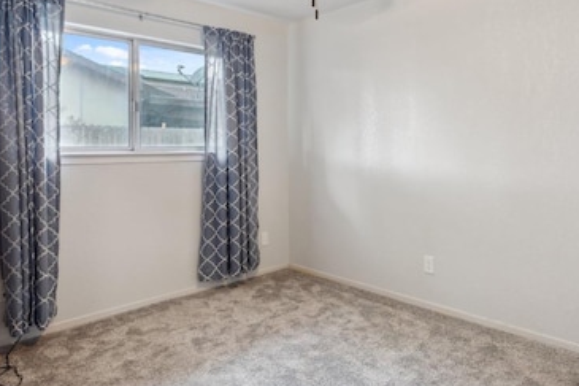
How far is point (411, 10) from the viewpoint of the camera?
306cm

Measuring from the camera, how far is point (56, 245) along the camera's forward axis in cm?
282

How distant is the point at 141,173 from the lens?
129 inches

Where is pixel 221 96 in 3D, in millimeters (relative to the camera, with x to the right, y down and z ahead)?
(-535, -784, 3543)

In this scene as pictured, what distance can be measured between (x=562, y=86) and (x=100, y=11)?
2.94m

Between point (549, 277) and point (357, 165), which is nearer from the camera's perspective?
point (549, 277)

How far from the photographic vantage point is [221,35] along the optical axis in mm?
3490

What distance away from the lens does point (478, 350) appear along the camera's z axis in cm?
257

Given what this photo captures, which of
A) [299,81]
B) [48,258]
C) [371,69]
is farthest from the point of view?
[299,81]

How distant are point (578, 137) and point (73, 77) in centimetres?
314

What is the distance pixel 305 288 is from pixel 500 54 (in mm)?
2243

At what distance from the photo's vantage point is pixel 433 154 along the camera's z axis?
305 centimetres

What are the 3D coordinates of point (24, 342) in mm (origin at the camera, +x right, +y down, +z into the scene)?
(-1529, 846, 2811)

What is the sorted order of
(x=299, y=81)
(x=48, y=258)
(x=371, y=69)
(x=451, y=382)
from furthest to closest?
(x=299, y=81), (x=371, y=69), (x=48, y=258), (x=451, y=382)

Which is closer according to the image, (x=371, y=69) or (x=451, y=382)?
(x=451, y=382)

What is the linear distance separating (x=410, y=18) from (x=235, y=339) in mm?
2439

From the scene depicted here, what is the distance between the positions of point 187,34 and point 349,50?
1284mm

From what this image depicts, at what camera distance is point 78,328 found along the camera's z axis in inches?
119

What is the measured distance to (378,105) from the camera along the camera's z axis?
3.35m

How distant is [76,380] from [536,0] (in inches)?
127

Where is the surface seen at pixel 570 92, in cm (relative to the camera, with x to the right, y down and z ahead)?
(157, -56, 237)

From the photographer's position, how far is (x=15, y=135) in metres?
2.57

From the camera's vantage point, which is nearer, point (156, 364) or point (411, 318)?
point (156, 364)
